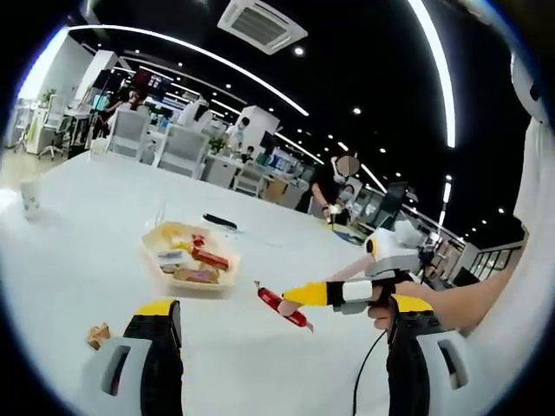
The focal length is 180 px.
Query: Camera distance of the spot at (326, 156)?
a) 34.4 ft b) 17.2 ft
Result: b
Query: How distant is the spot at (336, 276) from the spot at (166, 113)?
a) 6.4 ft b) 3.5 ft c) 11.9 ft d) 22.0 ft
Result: d
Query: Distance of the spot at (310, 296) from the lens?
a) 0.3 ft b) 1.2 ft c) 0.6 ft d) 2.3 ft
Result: c
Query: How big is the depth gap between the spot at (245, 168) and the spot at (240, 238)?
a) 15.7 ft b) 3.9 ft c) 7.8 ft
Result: c
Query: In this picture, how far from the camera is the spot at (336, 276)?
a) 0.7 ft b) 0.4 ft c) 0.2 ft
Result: a
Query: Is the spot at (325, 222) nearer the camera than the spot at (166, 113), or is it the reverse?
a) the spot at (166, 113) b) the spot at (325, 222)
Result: b
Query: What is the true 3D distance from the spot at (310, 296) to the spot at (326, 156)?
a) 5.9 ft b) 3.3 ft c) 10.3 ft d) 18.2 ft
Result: d
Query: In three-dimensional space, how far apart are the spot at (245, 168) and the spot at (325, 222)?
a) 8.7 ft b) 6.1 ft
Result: b
